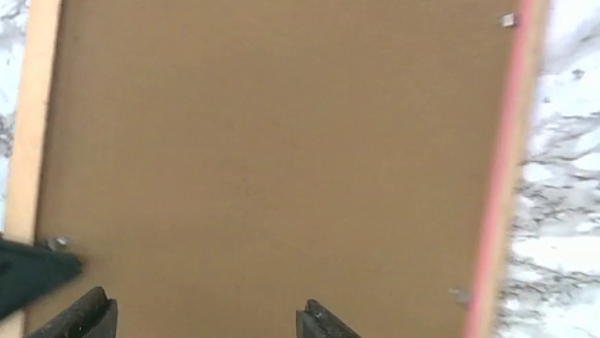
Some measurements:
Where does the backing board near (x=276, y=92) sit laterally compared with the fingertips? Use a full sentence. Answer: To be in line with the backing board near (x=276, y=92), the fingertips should slide 3.6 centimeters to the right.
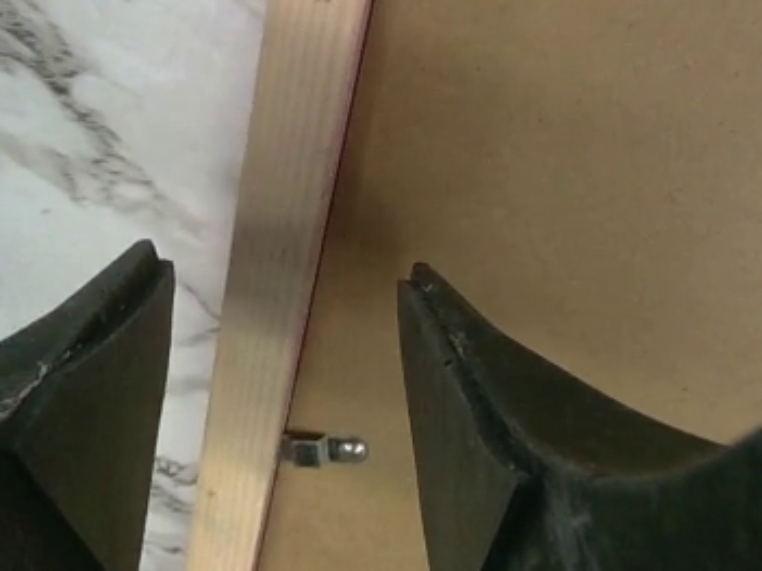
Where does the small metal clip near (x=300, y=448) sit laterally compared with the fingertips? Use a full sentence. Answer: To be in line with the small metal clip near (x=300, y=448), the fingertips should slide 0.3 centimeters to the right.
